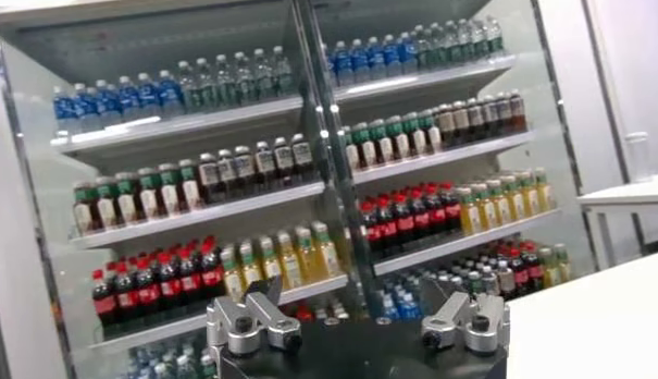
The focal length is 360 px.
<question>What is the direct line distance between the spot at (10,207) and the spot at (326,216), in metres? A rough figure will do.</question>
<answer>1.5 m.</answer>
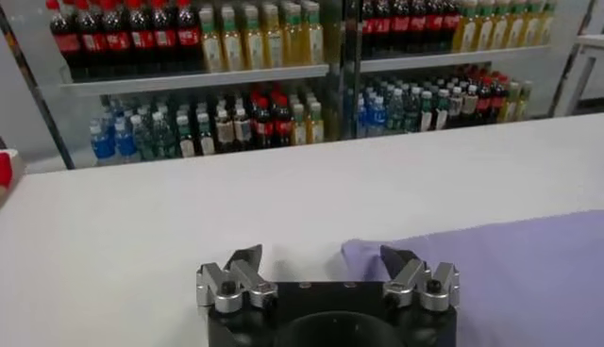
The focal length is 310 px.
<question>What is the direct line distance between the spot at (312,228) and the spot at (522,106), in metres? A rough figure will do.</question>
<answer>1.5 m.</answer>
